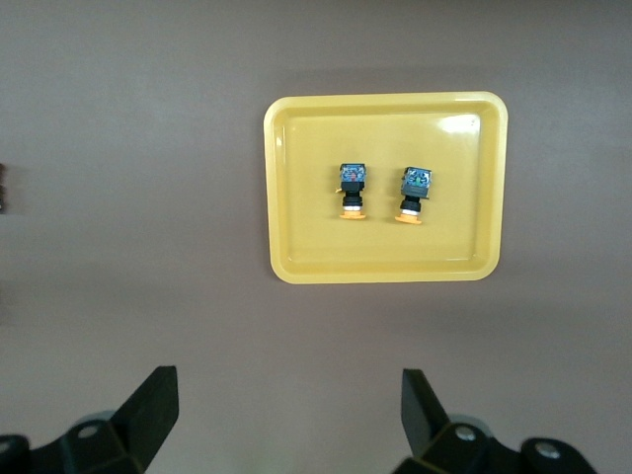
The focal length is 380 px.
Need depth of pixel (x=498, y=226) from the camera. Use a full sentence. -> Pixel (x=498, y=226) sits 540 millimetres from the camera.
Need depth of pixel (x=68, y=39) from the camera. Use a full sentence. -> Pixel (x=68, y=39) sits 535 millimetres from the camera.
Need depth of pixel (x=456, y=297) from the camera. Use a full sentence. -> Pixel (x=456, y=297) sits 585 millimetres from the camera.
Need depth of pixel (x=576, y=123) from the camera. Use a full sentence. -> Pixel (x=576, y=123) sits 535 millimetres from the camera.
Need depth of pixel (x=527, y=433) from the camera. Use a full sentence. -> Pixel (x=527, y=433) sits 622 millimetres from the camera.
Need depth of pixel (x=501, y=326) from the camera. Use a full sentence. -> Pixel (x=501, y=326) sits 591 millimetres from the camera.
